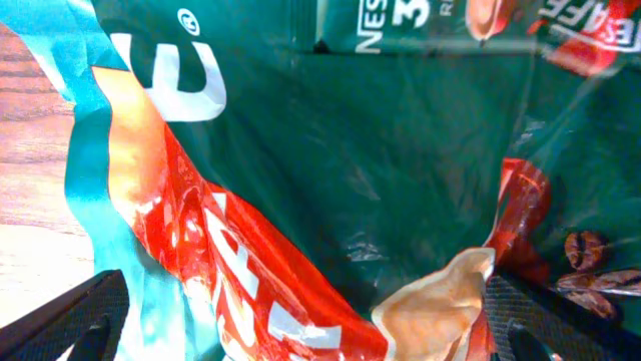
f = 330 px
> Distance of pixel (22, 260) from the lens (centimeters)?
15.9
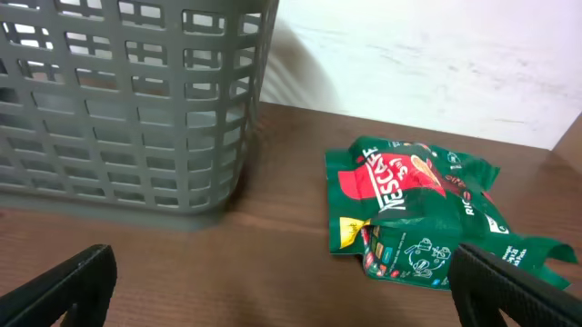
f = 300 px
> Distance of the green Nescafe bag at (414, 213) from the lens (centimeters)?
26.8
